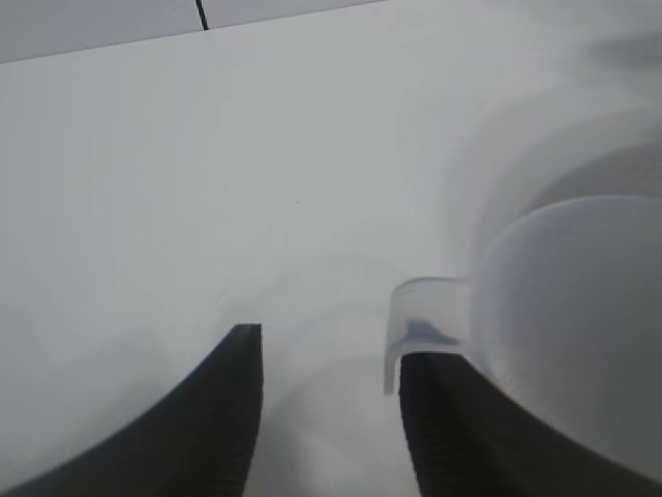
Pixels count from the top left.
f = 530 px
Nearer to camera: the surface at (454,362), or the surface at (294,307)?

The surface at (454,362).

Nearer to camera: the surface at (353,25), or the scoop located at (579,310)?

The scoop located at (579,310).

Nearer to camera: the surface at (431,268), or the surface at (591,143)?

The surface at (431,268).

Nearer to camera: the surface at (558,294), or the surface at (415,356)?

The surface at (415,356).

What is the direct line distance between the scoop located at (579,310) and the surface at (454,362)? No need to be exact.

About 12 cm.

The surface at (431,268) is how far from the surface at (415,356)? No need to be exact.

About 12 cm.

